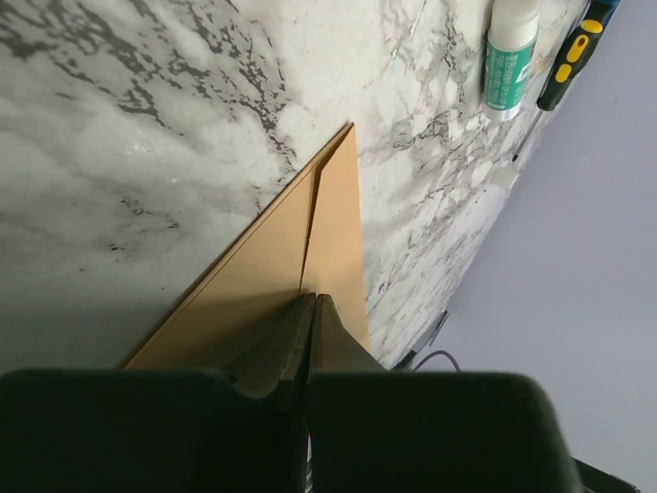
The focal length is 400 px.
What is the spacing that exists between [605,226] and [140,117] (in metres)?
0.830

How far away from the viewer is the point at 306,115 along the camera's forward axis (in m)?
0.094

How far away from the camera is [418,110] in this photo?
15.1 centimetres

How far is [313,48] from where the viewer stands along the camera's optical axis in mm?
84

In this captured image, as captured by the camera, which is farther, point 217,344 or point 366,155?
point 366,155

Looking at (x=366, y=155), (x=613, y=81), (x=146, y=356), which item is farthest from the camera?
(x=613, y=81)

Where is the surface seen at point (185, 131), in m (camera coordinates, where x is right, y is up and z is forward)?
(-0.025, 0.020, 0.068)

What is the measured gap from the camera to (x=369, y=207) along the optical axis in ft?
0.525

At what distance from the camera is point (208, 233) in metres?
0.087

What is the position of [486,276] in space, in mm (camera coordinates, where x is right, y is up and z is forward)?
(314, -52, 817)

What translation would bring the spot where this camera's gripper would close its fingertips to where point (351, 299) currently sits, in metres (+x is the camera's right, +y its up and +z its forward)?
(0.016, -0.005, 0.052)

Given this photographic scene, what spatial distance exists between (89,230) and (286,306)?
0.084m

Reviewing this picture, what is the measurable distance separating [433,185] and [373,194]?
8.3 centimetres

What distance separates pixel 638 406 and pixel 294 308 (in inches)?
34.13

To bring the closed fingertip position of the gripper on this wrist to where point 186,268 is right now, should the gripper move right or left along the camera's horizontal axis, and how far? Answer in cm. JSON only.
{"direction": "left", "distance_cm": 2.5}

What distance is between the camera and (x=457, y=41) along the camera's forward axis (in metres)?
0.148

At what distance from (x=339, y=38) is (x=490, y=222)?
65.6 centimetres

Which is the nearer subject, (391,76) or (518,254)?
(391,76)

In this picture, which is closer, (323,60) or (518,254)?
(323,60)

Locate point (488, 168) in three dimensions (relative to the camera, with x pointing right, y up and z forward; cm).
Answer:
(14.1, 7.5, 36.3)

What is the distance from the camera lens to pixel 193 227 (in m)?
0.082

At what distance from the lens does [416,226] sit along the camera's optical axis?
0.247 meters

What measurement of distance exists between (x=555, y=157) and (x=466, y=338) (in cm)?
40.0

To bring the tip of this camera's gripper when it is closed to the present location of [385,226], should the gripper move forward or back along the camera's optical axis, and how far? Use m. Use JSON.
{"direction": "forward", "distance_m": 0.043}

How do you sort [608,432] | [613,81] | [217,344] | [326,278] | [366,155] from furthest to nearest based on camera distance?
[608,432]
[613,81]
[326,278]
[366,155]
[217,344]

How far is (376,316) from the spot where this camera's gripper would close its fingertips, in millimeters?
143

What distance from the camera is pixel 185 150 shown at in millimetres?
70
